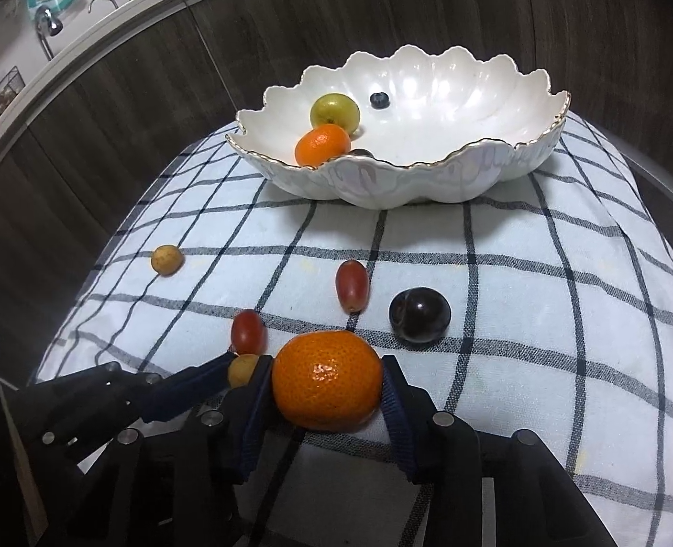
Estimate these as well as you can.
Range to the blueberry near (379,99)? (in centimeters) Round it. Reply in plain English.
Close to 29 centimetres.
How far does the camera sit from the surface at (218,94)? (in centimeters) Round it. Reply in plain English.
It's roughly 49 centimetres from the lens.
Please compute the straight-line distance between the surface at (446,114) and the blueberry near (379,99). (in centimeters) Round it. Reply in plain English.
8 centimetres or so.
